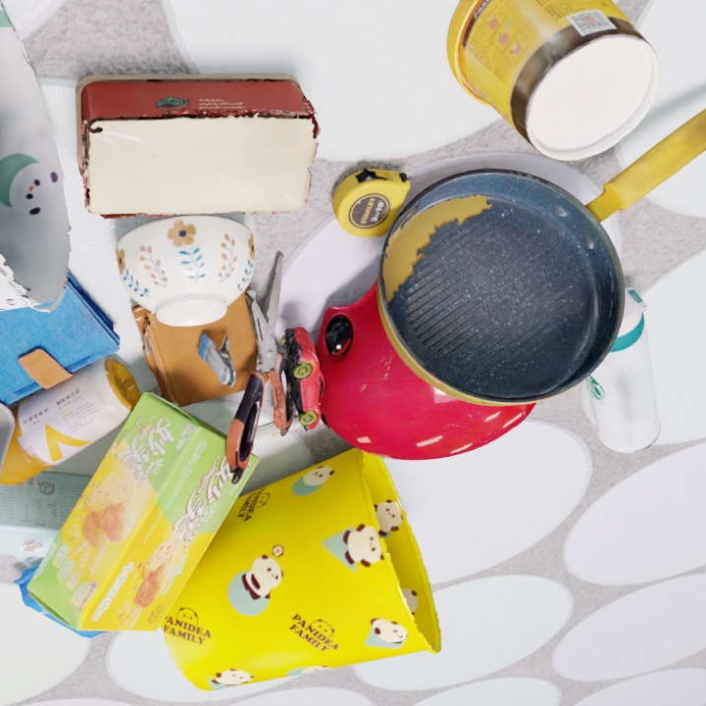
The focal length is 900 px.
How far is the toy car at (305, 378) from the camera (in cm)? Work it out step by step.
Edge pixels: (295, 327), (311, 429)
Physical size parallel to the image plane: about 9.5 cm
Apparent size = sqrt((311 - 295)^2 + (429 - 327)^2) = 103 px
Depth = focal length * physical size / apparent size = 900 * 9.5 / 103 = 83.0 cm
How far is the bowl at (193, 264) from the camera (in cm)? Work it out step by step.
Edge pixels: (117, 263), (254, 263)
Physical size parallel to the image plane: about 11.0 cm
Apparent size = 254 - 117 = 137 px
Depth = focal length * physical size / apparent size = 900 * 11.0 / 137 = 72.3 cm
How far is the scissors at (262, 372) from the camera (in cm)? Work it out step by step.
Edge pixels: (275, 259), (241, 478)
Physical size parallel to the image plane: about 20.5 cm
Apparent size = sqrt((275 - 241)^2 + (478 - 259)^2) = 222 px
Depth = focal length * physical size / apparent size = 900 * 20.5 / 222 = 83.1 cm
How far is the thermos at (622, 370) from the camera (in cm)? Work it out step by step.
Edge pixels: (628, 288), (647, 447)
Physical size parallel to the image plane: about 16.8 cm
Apparent size = sqrt((647 - 628)^2 + (447 - 288)^2) = 160 px
Depth = focal length * physical size / apparent size = 900 * 16.8 / 160 = 94.5 cm
